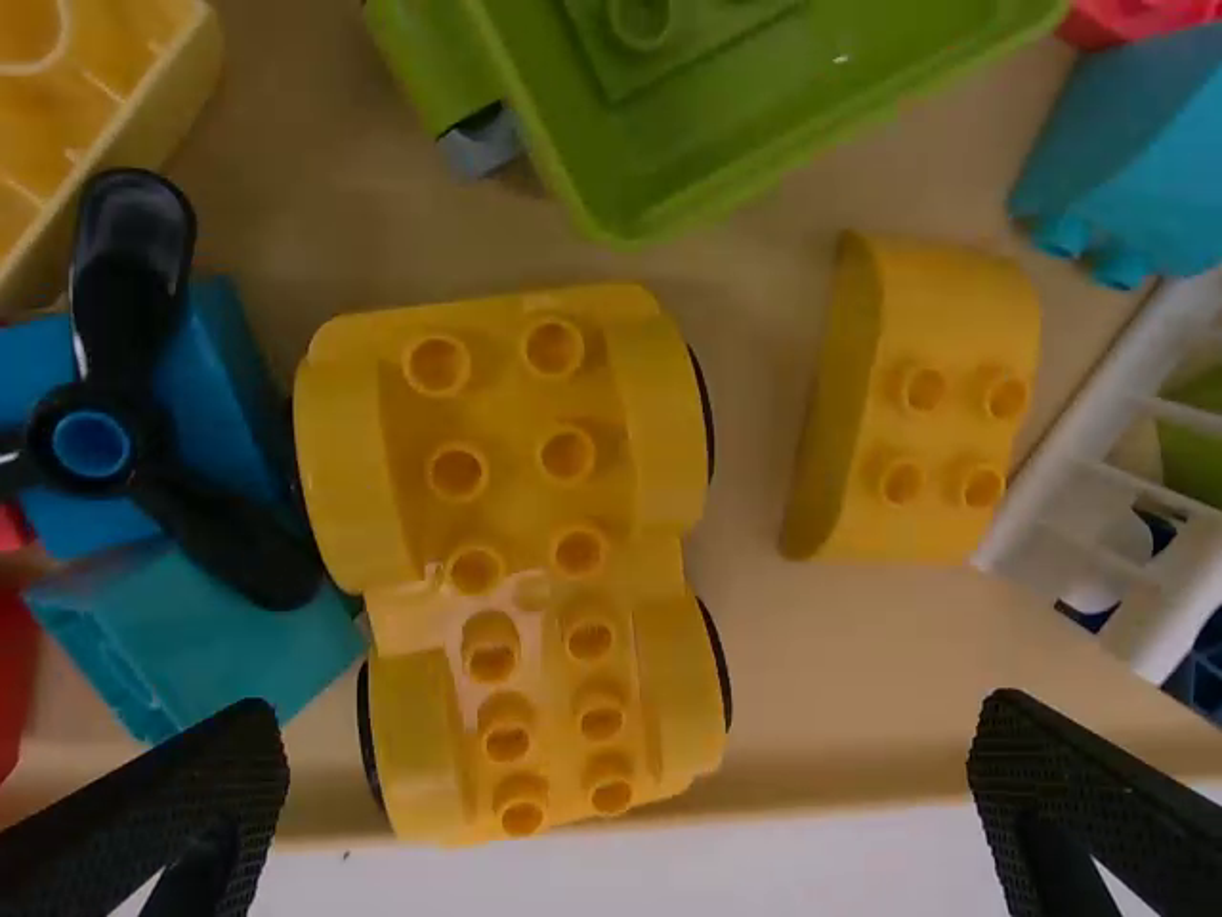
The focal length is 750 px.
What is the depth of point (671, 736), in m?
0.125
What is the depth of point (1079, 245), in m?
0.136
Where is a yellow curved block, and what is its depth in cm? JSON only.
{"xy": [946, 402], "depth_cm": 12.8}
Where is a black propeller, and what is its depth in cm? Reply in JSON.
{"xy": [132, 365], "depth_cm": 9.6}
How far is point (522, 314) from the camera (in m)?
0.110
